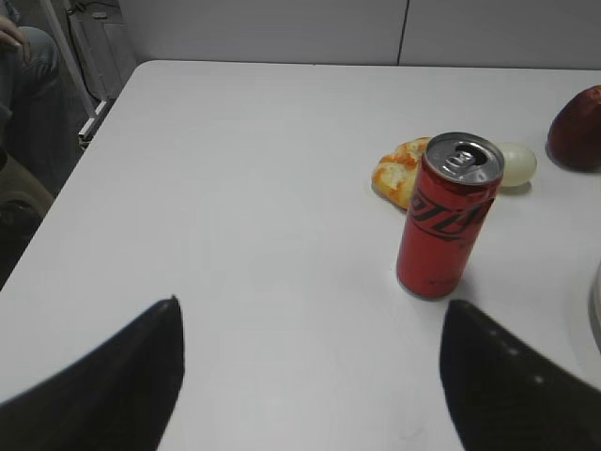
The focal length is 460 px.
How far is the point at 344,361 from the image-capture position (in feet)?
1.168

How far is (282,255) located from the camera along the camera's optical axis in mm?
428

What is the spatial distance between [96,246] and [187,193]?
10.3 cm

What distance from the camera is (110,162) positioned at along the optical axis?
519 millimetres

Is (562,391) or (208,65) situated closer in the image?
(562,391)

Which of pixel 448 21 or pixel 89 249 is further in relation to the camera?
pixel 448 21

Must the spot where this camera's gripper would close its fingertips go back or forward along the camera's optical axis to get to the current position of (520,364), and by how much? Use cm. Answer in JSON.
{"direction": "back", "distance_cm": 3.4}

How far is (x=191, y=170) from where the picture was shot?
20.11 inches

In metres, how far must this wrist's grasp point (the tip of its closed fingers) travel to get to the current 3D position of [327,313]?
0.271

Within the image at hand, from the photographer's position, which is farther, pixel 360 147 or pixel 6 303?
pixel 360 147

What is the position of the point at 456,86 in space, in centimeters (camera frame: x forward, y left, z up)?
(63.4, -21.0, 17.2)

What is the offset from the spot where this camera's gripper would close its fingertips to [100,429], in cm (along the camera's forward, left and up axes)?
(-4.3, 3.5, -0.3)

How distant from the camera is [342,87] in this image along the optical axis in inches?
24.85

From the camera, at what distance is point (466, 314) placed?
10.7 cm

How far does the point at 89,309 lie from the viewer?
0.387 m

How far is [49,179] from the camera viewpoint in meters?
1.221

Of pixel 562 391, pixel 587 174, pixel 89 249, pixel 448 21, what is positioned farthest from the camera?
pixel 448 21

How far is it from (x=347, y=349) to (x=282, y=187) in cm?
19.5

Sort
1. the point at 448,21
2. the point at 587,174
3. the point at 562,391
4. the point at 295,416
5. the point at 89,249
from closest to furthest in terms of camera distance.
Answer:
the point at 562,391 < the point at 295,416 < the point at 89,249 < the point at 587,174 < the point at 448,21

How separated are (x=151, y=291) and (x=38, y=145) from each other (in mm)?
935

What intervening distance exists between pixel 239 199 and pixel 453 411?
386 mm

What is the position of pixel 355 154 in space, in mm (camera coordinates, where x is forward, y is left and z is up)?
(531, -60, 67)

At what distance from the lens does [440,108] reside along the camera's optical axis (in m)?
0.597

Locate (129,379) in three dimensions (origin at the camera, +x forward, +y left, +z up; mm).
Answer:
(88, 33, -32)

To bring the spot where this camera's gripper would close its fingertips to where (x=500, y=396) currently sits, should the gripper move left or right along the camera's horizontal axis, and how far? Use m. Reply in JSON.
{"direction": "right", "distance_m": 0.035}

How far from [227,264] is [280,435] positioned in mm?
156

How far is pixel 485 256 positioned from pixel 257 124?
306mm
